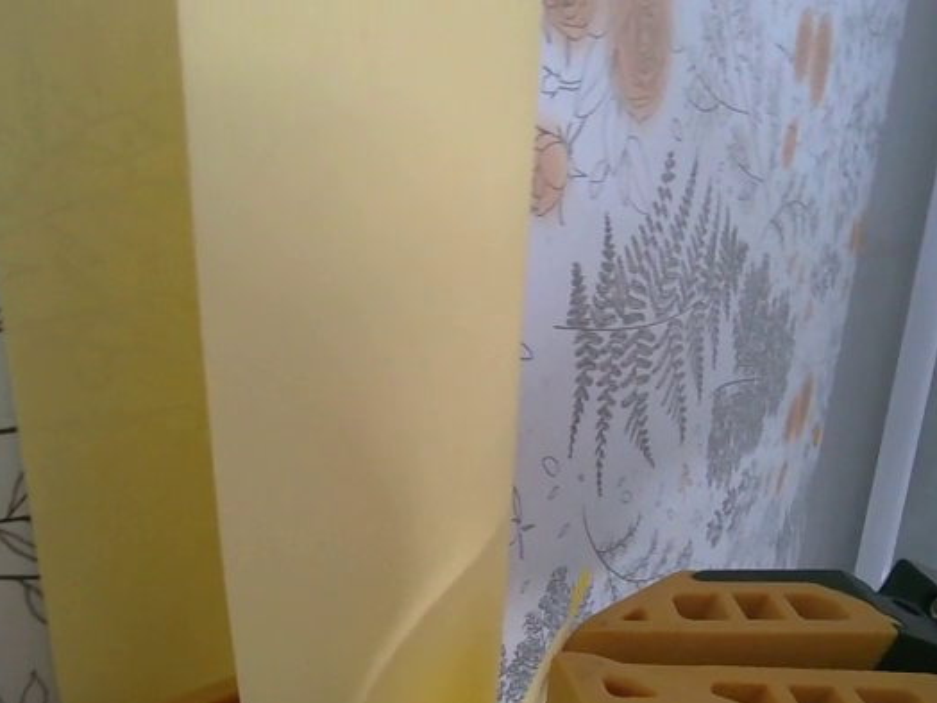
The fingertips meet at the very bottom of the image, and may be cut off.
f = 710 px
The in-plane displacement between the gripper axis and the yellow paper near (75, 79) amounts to four centimetres to the left and seven centimetres up.
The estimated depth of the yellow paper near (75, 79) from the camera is seven centimetres.
